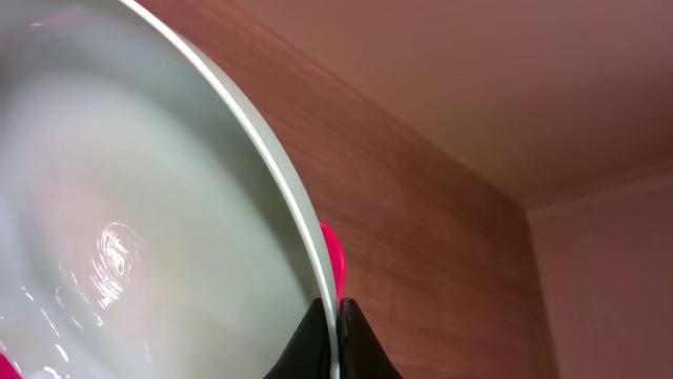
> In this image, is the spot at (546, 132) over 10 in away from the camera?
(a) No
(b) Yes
b
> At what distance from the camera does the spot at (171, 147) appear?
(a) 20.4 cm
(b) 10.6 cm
b
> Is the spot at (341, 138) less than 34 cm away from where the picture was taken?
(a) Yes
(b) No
b
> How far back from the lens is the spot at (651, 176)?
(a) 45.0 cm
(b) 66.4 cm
b
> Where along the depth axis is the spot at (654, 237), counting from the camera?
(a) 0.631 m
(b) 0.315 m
a
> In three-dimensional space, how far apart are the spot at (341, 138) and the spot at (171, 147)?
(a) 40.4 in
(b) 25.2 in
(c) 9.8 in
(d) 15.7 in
d
